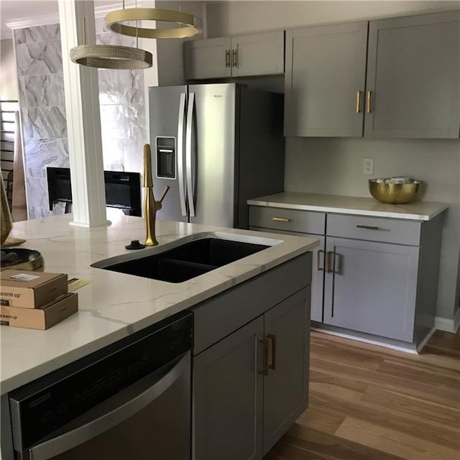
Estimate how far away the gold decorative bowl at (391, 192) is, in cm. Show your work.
Endpoints: (369, 191), (421, 189)
Real size ≈ 34.4 cm
Size in the image = √((421 - 369)² + (191 - 189)²) = 52 px
Focal length ≈ 500 px
Depth = focal length · real size / size in the image = 500 · 34.4 / 52 = 330.8 cm
